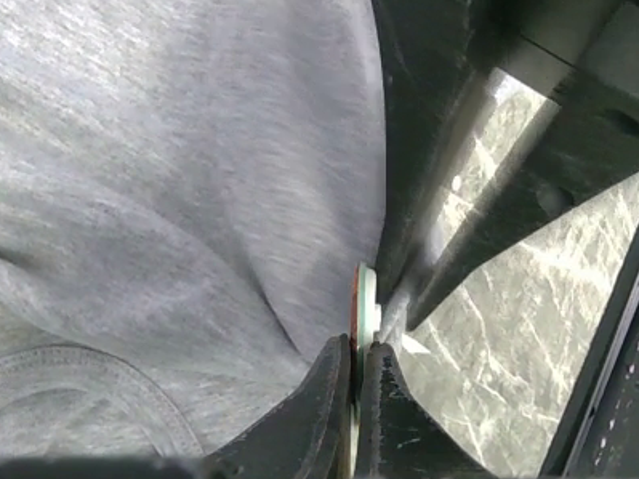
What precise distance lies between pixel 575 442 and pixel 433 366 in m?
0.117

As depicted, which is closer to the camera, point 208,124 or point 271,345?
point 271,345

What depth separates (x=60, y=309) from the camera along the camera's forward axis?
22.2 centimetres

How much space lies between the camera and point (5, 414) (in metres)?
0.226

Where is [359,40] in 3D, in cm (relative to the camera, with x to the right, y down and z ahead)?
(1.9, -9.2, 29.8)

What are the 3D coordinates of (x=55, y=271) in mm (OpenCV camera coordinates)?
(-92, 12, 230)

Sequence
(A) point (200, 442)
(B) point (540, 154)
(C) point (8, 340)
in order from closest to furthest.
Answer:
(B) point (540, 154)
(C) point (8, 340)
(A) point (200, 442)

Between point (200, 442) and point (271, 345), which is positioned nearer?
point (271, 345)

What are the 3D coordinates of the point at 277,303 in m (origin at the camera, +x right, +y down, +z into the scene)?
(-0.013, 0.021, 0.208)

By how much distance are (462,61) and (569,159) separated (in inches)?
1.09

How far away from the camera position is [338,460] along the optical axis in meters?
0.082

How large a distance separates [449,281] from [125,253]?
12.8cm

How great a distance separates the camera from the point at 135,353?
245 millimetres

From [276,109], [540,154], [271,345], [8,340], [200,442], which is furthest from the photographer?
[276,109]

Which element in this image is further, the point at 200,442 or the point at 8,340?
the point at 200,442

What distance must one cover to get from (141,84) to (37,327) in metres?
0.101

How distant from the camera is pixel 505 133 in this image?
1.126ft

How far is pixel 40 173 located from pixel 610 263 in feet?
1.033

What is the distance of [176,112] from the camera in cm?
26.4

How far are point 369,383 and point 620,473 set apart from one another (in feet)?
1.082

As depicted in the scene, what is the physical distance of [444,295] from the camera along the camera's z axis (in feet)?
0.560

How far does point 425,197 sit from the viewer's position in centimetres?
15.1

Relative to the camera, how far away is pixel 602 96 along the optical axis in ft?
0.316
